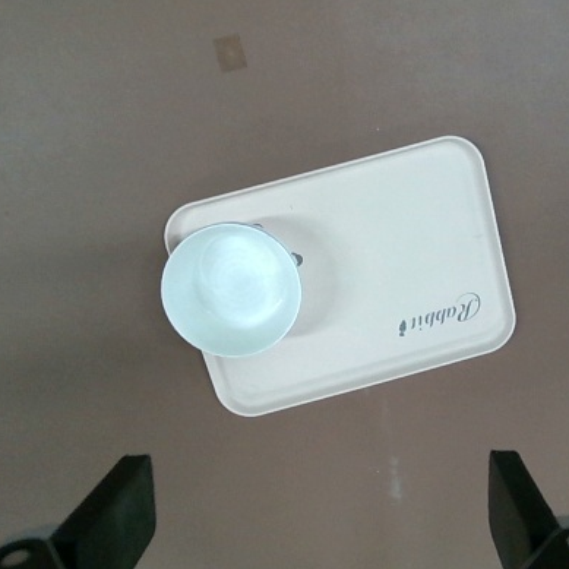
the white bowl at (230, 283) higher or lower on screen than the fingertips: higher
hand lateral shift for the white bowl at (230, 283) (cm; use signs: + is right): -11.1
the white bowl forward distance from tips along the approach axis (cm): 36.6
